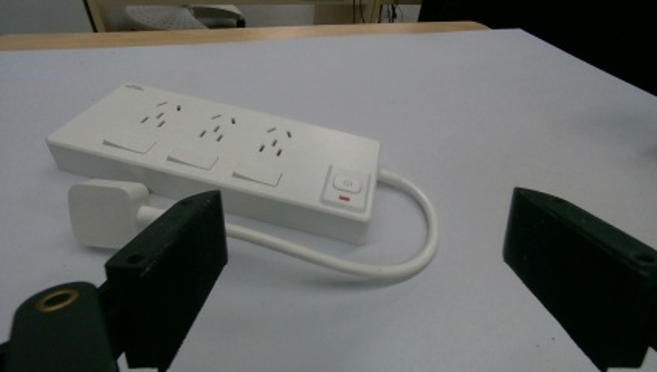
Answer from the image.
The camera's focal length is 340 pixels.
point x=634, y=186 depth estimate (millimeters) = 316
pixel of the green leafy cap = Can't see any green leafy cap
